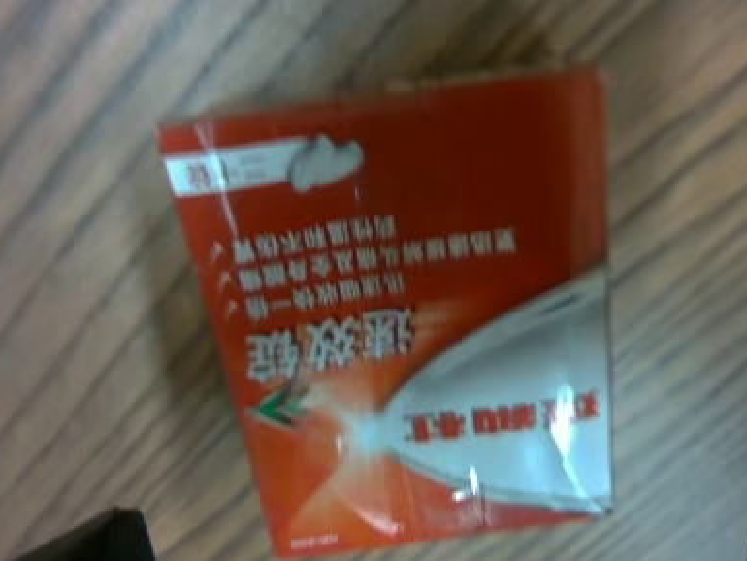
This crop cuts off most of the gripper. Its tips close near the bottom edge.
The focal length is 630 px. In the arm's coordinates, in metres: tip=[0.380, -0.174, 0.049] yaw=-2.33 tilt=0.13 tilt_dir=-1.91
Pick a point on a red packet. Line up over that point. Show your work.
Red packet: pixel (392, 212)
Where the gripper would land: (423, 443)
Gap right in the image ≈ -0.004 m
Gap up in the image ≈ 0.045 m
Image right, in the arm's axes = (cos(yaw), sin(yaw)) = (cos(-2.33), sin(-2.33)) = (-0.688, -0.725)
Image up, in the arm's axes = (-sin(yaw), cos(yaw)) = (0.725, -0.688)
Move = gap right · image right + gap up · image up = -0.004 · (-0.688, -0.725) + 0.045 · (0.725, -0.688) = (0.035, -0.028) m
Target = tip + move = (0.380, -0.174) + (0.035, -0.028) = (0.415, -0.202) m
Length of the move = √(0.035² + (-0.028)²) = 0.045 m
Lined up before the move (within 0.02 m)? 0.045 ≥ 0.02, so no
